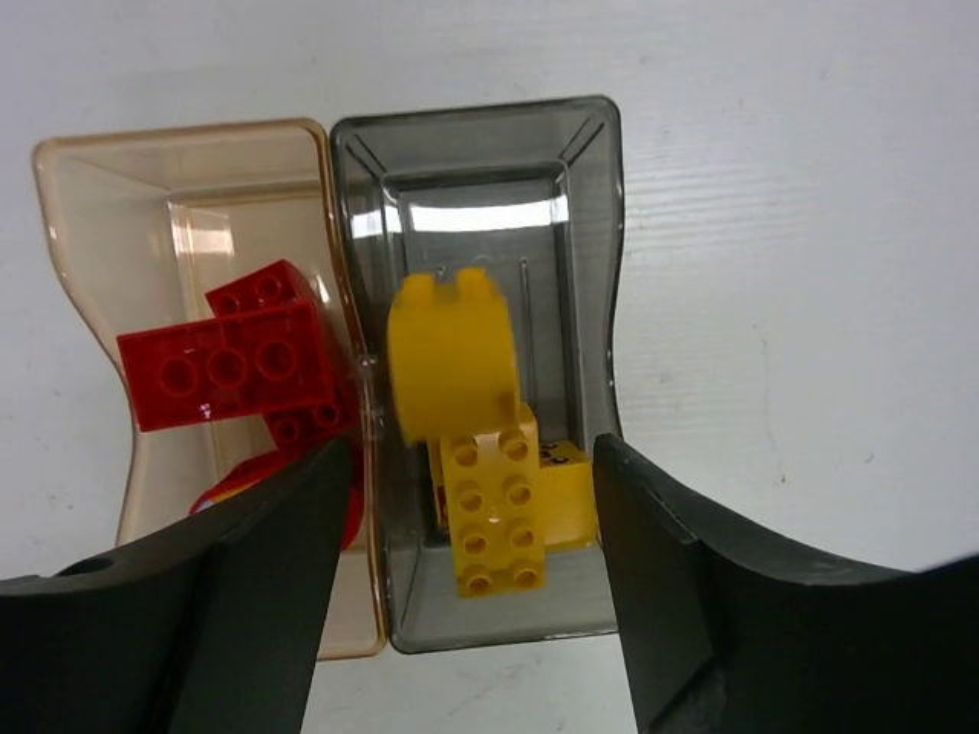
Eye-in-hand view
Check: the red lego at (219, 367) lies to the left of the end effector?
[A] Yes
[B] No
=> A
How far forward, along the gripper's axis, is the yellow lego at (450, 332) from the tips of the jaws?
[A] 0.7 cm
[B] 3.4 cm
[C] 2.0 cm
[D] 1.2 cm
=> B
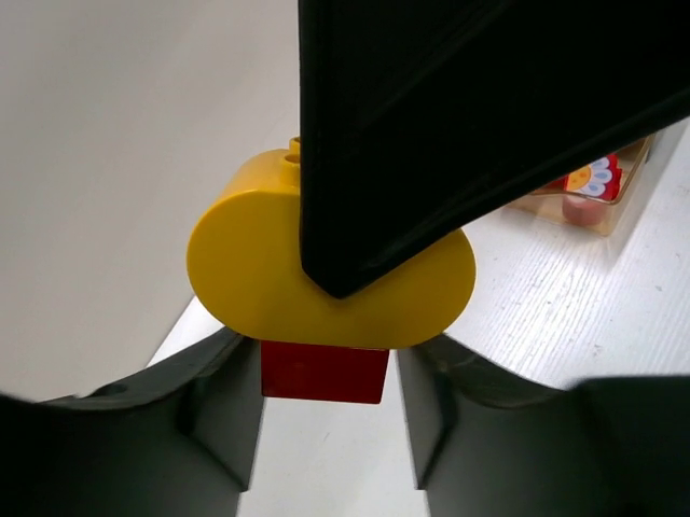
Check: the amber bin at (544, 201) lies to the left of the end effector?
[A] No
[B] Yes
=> A
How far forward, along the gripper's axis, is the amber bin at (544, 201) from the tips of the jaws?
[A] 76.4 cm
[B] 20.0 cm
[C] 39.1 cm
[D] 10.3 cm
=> B
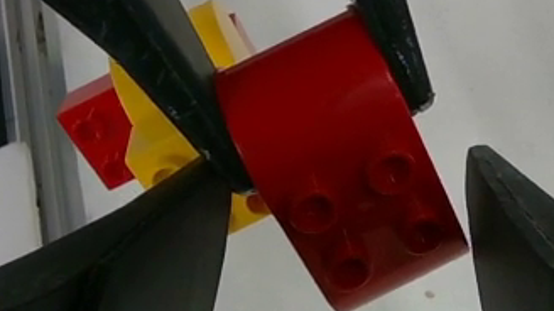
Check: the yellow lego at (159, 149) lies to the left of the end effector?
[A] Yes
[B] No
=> A
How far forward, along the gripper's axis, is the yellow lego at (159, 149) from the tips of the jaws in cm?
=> 0.9 cm
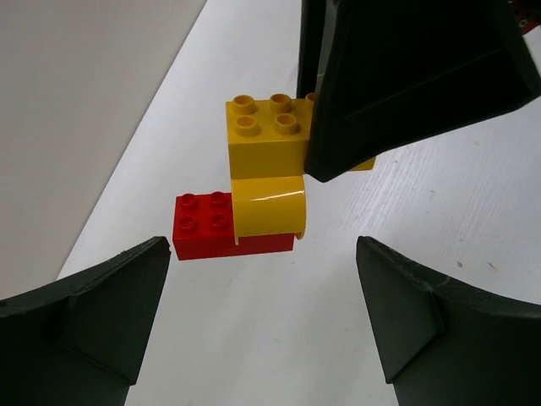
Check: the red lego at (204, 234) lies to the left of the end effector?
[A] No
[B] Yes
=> B
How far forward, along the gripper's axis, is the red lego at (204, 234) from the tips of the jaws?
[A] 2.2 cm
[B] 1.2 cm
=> B
